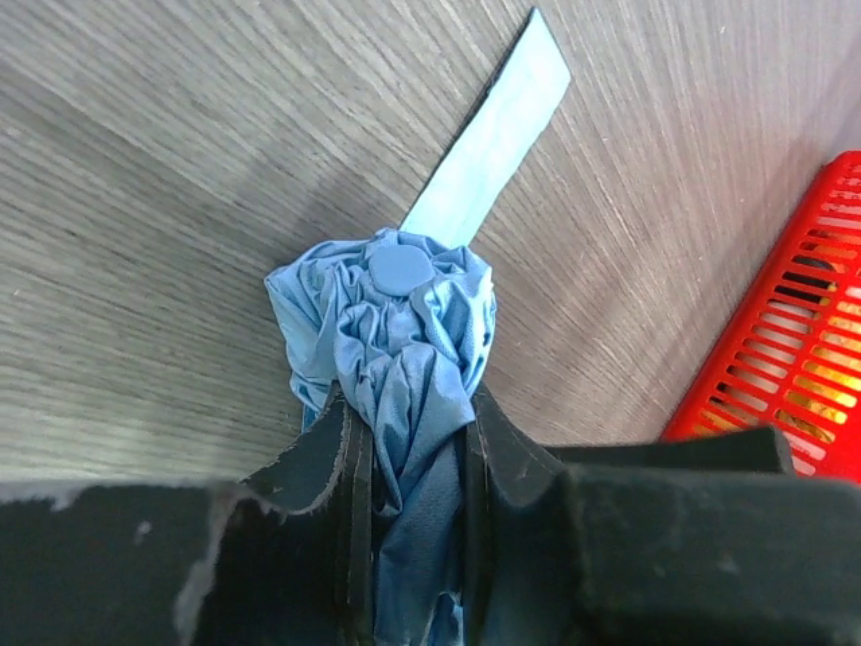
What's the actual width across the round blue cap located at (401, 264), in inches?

0.6 inches

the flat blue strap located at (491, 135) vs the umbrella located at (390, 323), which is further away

the flat blue strap

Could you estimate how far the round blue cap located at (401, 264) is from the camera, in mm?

123 millimeters

